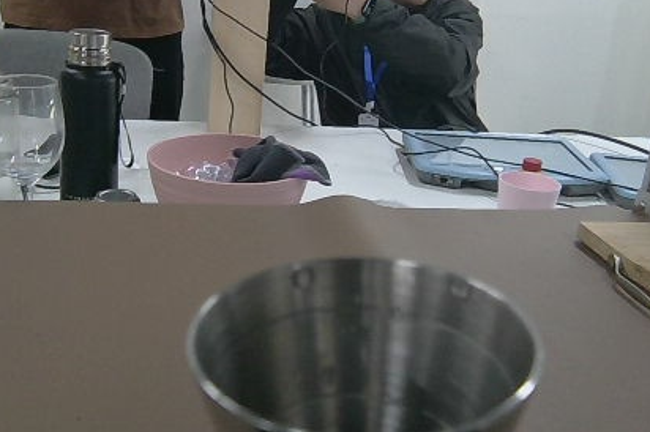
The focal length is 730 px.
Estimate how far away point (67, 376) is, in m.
0.43
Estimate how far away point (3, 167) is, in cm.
74.2
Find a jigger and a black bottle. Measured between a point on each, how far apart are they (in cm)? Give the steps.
Jigger: at (368, 383), depth: about 19.4 cm
Black bottle: at (90, 78), depth: about 86.3 cm
Difference in the image plane: about 29.8 cm
Depth difference = 86.3 - 19.4 = 66.9 cm
Straight-line distance = sqrt(difference in the image plane^2 + depth difference^2) = sqrt(29.8^2 + 66.9^2) = 73.2 cm
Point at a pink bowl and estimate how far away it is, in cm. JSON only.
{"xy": [174, 155], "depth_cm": 92.2}
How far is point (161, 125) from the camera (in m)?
1.35
